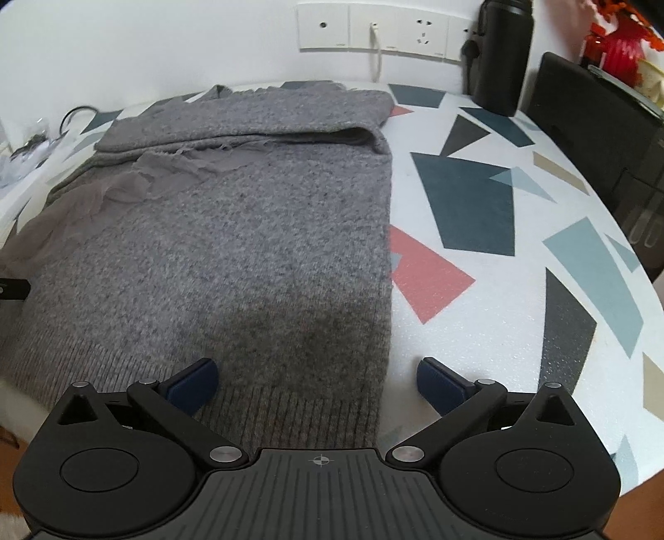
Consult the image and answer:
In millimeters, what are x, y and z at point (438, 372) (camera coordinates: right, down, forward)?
(48, 33, 114)

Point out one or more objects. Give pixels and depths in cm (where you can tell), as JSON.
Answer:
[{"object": "dark cabinet", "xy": [601, 137]}, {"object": "table", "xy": [498, 232], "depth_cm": 21.6}, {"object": "black bottle", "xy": [502, 54], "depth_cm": 30.8}, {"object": "sweater", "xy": [233, 249], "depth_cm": 20.4}]

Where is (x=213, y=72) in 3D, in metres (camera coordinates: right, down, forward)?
(-0.195, -0.410, 0.458)

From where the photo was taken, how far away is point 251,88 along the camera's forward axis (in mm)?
456

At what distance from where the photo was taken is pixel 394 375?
0.502 ft

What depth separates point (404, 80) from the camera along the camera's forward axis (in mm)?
452

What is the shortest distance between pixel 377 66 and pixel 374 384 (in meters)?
0.533

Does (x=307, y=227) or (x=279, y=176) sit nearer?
(x=307, y=227)

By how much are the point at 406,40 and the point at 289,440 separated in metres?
0.581

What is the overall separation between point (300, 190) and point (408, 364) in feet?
0.518

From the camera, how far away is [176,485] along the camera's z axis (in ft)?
0.146

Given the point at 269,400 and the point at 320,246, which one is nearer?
the point at 269,400

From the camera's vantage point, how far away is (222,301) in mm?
178

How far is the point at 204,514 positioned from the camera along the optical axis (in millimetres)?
39

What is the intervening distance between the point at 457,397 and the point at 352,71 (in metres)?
0.554

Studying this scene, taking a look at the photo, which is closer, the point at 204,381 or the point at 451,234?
the point at 204,381

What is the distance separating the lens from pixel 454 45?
0.375 m

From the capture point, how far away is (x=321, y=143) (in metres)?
0.290
